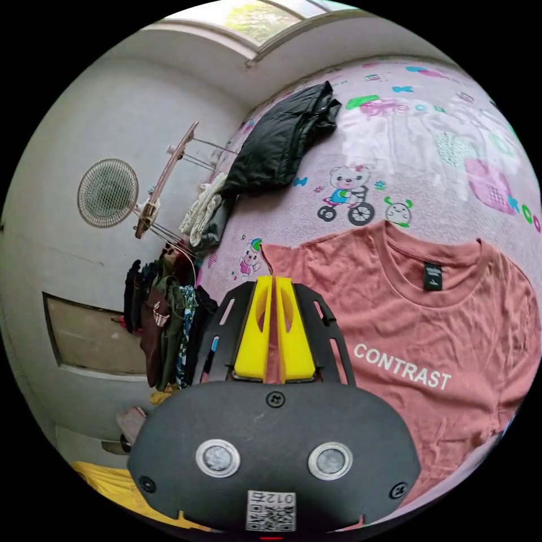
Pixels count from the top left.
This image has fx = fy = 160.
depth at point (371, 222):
9.1 in
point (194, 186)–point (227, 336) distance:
54.5 in
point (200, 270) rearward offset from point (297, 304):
23.9 in
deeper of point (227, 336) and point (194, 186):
point (194, 186)
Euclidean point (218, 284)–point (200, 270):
8.6 in
